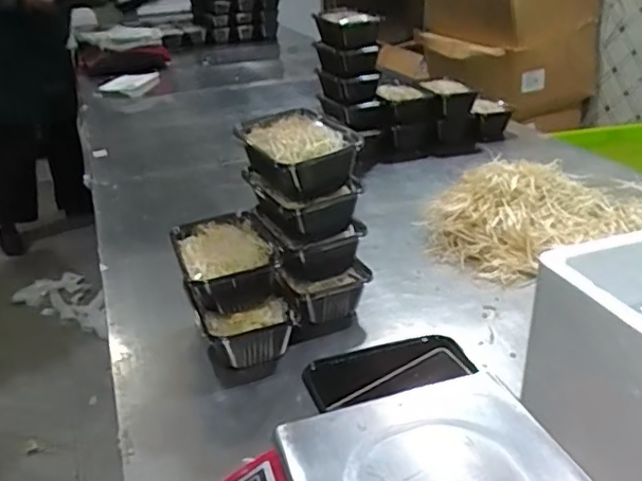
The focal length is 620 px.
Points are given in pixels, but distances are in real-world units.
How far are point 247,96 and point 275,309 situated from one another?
1.463m

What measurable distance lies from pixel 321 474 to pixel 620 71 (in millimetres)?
2435

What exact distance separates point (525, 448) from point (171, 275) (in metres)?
0.682

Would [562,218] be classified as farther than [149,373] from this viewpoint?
Yes

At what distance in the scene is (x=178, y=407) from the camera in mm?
734

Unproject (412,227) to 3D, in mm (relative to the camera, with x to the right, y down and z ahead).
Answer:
(167, -24, 1140)

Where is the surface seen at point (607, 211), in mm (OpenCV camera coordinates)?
(523, -53, 1139)

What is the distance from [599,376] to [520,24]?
6.338 feet

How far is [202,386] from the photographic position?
78.5 centimetres

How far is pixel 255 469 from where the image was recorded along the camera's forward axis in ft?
1.855

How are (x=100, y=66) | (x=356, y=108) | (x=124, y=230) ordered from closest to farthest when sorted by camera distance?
(x=124, y=230) → (x=356, y=108) → (x=100, y=66)

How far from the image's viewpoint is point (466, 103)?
146.9 centimetres

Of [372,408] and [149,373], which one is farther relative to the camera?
[149,373]

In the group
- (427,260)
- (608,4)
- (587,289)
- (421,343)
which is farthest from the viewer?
(608,4)

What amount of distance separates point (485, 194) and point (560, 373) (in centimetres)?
48.2

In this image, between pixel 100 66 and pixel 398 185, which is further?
pixel 100 66

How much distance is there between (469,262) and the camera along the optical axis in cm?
100.8

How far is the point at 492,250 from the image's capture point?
100.7 cm

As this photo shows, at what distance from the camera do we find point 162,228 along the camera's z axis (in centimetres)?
123.8

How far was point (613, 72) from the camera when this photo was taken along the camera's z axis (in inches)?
97.25

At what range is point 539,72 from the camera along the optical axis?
2359 millimetres

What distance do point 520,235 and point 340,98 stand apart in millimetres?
547

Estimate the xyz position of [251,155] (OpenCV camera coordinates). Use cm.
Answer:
(-9.9, -12.2, 89.1)
